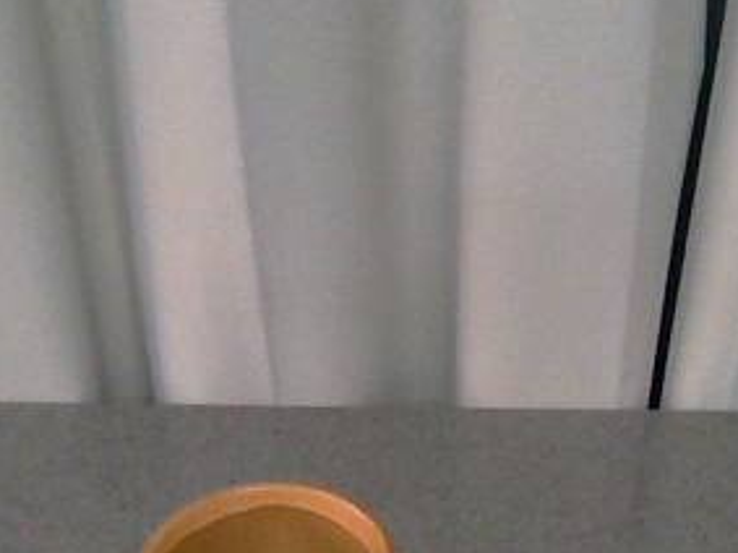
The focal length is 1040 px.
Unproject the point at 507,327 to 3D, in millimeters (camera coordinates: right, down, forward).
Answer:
(83, 31, 626)

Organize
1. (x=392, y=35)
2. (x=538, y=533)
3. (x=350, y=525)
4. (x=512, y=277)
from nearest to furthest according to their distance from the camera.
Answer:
(x=350, y=525) < (x=538, y=533) < (x=392, y=35) < (x=512, y=277)

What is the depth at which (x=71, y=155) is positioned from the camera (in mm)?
617

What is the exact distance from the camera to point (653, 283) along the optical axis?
2.026ft

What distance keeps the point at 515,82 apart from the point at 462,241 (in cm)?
9.7

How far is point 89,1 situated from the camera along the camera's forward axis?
0.580 metres

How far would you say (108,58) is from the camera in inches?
23.13

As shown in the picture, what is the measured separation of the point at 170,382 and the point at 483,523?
23.2 cm

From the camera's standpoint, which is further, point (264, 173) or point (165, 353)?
point (165, 353)

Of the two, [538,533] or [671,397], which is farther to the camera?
[671,397]

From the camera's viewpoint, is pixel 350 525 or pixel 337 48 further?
pixel 337 48

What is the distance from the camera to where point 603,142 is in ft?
1.862

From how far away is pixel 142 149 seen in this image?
0.590m

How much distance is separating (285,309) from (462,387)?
12.4cm

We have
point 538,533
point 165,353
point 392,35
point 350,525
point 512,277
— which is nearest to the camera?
point 350,525

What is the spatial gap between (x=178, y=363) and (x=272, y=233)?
11.8 centimetres

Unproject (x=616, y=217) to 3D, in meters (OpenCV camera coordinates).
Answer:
(0.138, -0.032, 0.588)

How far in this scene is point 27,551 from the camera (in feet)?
1.710

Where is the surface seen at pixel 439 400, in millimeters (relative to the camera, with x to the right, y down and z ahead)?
(46, 82, 678)

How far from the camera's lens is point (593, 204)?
1.918 feet

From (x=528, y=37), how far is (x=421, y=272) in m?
0.163

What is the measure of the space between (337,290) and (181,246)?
0.096 m

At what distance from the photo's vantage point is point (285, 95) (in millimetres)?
560
